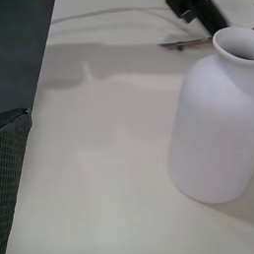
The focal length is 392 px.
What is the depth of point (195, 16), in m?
0.457
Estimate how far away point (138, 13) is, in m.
0.558
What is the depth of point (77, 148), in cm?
36.1
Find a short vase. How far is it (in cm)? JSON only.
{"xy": [224, 119], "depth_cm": 27.5}
